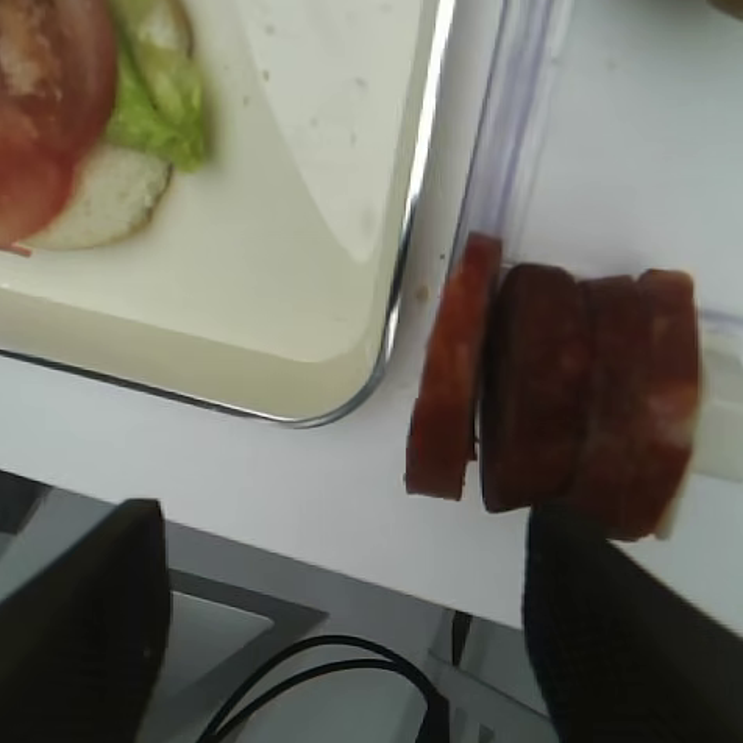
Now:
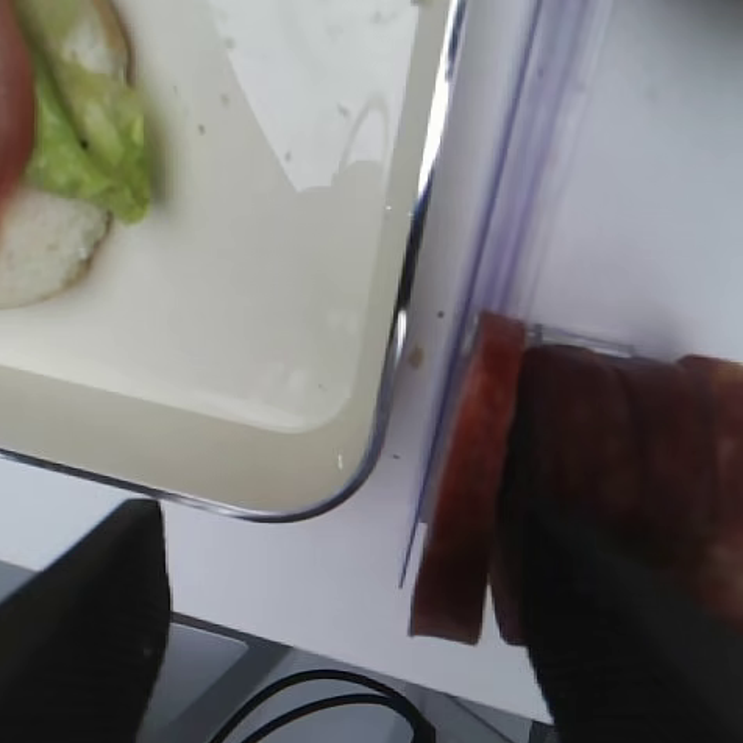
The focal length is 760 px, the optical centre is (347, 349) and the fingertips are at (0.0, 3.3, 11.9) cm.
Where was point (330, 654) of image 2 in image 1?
[344, 570]
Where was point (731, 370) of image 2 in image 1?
[669, 273]
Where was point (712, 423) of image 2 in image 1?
[649, 307]
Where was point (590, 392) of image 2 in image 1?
[555, 288]
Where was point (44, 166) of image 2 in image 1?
[122, 120]
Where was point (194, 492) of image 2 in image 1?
[230, 402]
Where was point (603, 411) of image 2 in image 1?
[560, 301]
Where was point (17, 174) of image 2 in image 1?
[99, 132]
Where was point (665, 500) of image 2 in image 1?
[610, 365]
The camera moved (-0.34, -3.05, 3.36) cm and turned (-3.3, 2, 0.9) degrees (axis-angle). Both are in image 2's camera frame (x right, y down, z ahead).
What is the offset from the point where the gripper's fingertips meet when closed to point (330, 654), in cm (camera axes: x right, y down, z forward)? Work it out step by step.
Same point in image 1: (344, 570)
Lens distortion: small
Without the rotation = (344, 570) rotated by (3.3, -2, -0.9) degrees = (321, 524)
Parallax in y = 524 - 654 = -130 px
Pixels from centre = 524 - 349 = 175 px
Depth = (focal length · move down - pixels from centre · move ahead) / parallax = (760 · (-3.05) - 175 · 3.36) / (-130) = (-2318 - 588) / (-130) = -2906 / (-130) = 22.4 cm
Right of the camera = (x - centre x) · depth / focal length = (330 - 347) · 22.4 / 760 = -0.5 cm
Down from the camera = (y - centre y) · depth / focal length = (654 - 349) · 22.4 / 760 = 9.0 cm
Offset = (right, down, depth) - fingertips = (-0.5, 9.0, 22.4) - (0.0, 3.3, 11.9) = (-0.5, 5.7, 10.5) cm
If I closed now, would that point be between the fingertips? no
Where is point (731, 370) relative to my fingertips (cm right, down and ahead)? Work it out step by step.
Same point in image 1: (669, 273)
Lens distortion: small
Without the rotation = (669, 273) rotated by (3.3, -2, -0.9) degrees = (639, 225)
Parallax in y = 225 - 370 = -145 px
Pixels from centre = 225 - 349 = -124 px
Depth = (focal length · move down - pixels from centre · move ahead) / parallax = (760 · (-3.05) - (-124) · 3.36) / (-145) = (-2318 - (-416.64)) / (-145) = -1901.36 / (-145) = 13.1 cm
Right of the camera = (x - centre x) · depth / focal length = (731 - 347) · 13.1 / 760 = 6.6 cm
Down from the camera = (y - centre y) · depth / focal length = (370 - 349) · 13.1 / 760 = 0.4 cm
Offset = (right, down, depth) - fingertips = (6.6, 0.4, 13.1) - (0.0, 3.3, 11.9) = (6.6, -2.9, 1.2) cm
If I closed now, would that point be between the fingertips? no
